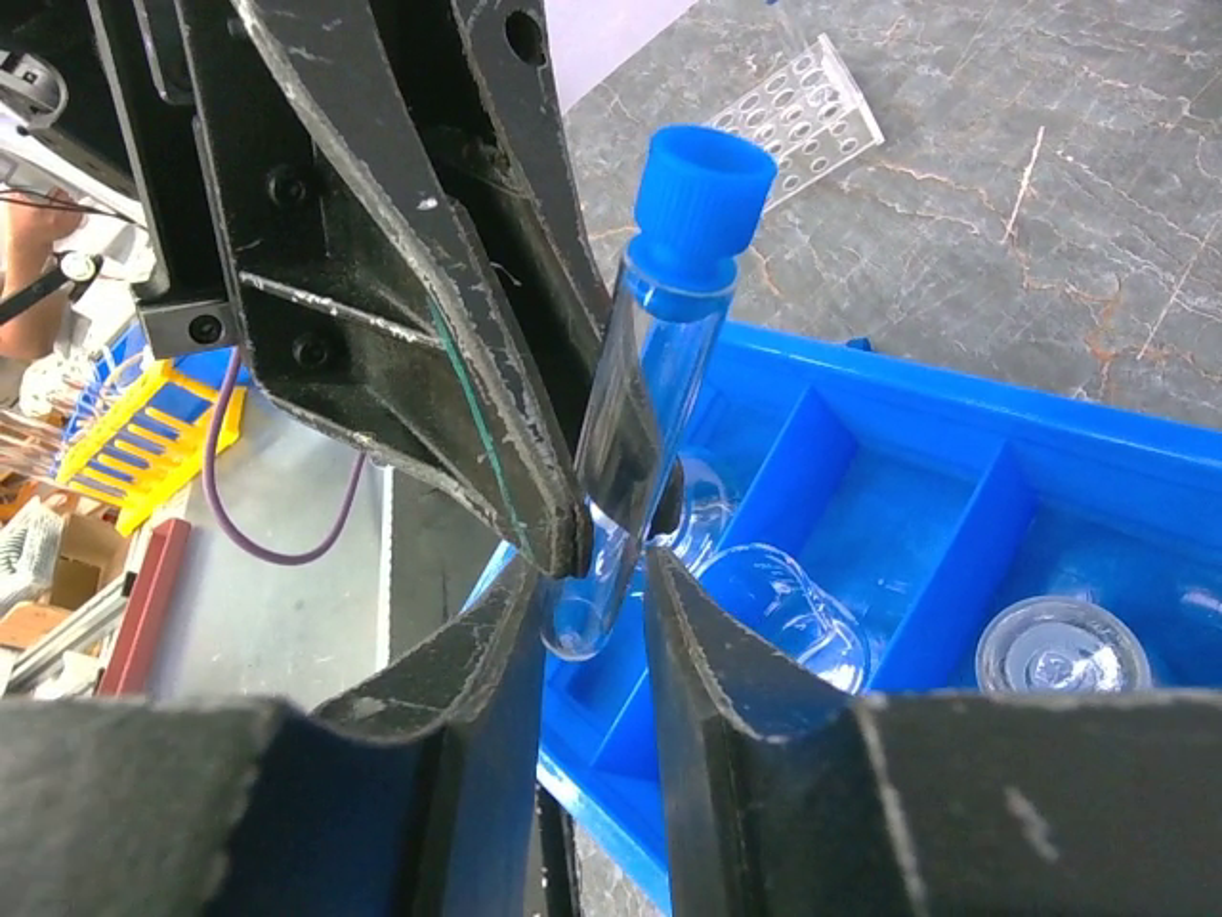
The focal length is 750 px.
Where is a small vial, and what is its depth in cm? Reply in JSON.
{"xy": [707, 180], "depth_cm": 7.2}
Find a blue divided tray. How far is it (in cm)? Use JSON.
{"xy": [940, 497], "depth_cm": 31.3}
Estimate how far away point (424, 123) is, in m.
0.130
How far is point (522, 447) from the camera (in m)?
0.102
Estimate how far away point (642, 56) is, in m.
0.642
